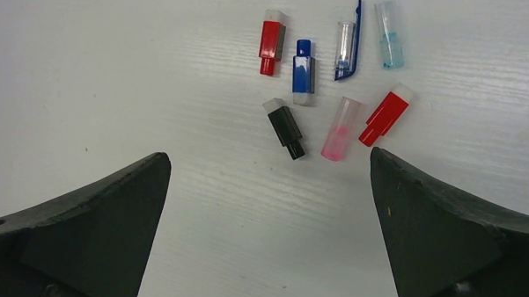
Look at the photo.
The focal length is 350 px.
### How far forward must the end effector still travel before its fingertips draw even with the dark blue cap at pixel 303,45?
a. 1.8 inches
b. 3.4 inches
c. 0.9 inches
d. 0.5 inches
b

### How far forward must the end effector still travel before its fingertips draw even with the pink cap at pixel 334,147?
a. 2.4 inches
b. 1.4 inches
b

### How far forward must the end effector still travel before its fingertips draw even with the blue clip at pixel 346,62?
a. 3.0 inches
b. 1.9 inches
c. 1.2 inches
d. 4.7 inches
a

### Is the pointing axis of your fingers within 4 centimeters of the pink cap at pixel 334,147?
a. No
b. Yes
a

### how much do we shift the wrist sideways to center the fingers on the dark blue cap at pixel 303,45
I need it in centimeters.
right by 1.9 centimeters

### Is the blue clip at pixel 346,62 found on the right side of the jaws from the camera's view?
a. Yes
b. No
a

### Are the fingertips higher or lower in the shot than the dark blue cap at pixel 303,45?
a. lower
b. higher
a

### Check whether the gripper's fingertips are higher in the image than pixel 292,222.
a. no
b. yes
b

